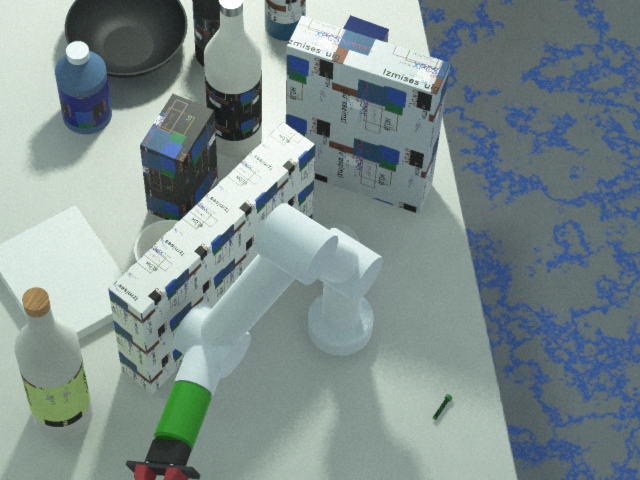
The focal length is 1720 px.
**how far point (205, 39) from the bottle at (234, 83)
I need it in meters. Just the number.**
0.19

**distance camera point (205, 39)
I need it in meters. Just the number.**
2.43

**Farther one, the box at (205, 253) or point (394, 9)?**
point (394, 9)

